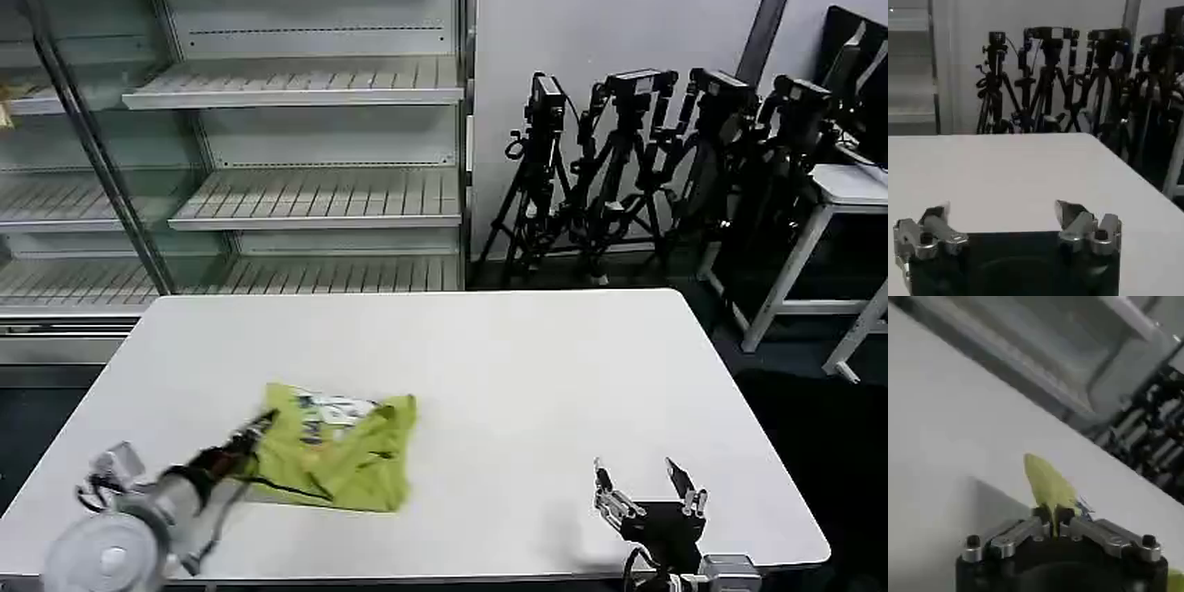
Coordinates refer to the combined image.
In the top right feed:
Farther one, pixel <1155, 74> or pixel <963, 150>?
Of the two, pixel <1155, 74> and pixel <963, 150>, the farther is pixel <1155, 74>.
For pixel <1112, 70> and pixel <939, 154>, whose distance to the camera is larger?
Comparing how far pixel <1112, 70> and pixel <939, 154> are from the camera, the farther is pixel <1112, 70>.
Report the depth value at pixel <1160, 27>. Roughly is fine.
Pixel <1160, 27> sits 1784 millimeters from the camera.
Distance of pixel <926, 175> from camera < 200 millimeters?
no
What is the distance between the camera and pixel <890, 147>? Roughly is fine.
The depth of pixel <890, 147> is 593 millimeters.
